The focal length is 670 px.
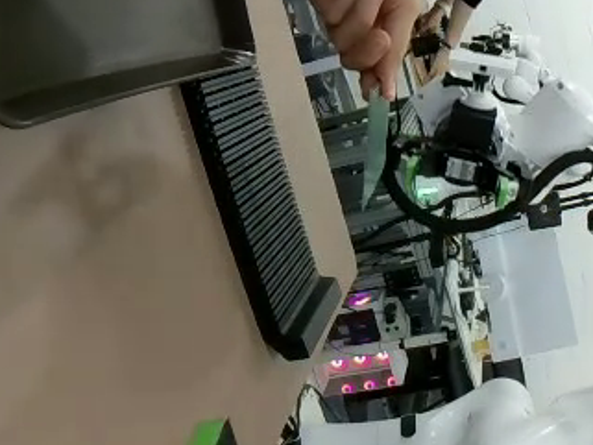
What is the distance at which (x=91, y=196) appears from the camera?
1.728 ft

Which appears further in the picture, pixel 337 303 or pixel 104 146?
pixel 337 303

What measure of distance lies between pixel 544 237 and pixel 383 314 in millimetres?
767

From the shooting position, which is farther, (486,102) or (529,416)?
(529,416)

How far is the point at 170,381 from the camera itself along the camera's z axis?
57.4 cm

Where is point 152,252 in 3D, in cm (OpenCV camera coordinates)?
(-13.0, 2.6, 59.2)

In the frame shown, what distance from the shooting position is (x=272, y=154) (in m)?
0.85

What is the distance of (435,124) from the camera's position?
75.4 centimetres

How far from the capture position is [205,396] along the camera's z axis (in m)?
0.62

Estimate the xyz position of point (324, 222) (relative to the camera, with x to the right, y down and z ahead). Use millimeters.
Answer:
(43, 0, 1043)

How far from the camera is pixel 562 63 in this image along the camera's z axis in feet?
12.73

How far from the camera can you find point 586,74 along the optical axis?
386.2 centimetres

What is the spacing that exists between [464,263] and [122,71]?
2439 millimetres

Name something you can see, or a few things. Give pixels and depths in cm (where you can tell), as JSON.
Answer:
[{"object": "PCB", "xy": [375, 137]}, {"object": "ribbed black rack", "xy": [259, 211], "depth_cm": 78.0}, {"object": "tan table", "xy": [85, 314], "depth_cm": 49.0}]

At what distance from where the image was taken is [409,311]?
9.457ft

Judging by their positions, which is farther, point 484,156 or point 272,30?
point 272,30

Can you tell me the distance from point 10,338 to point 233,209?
0.35 m

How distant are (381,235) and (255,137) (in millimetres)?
1836
